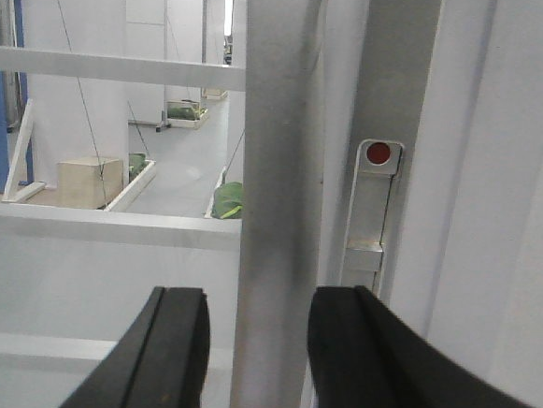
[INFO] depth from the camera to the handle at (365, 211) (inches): 9
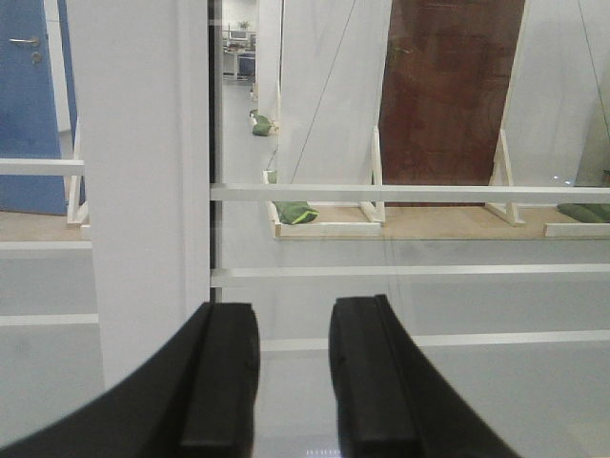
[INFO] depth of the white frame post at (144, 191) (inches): 13
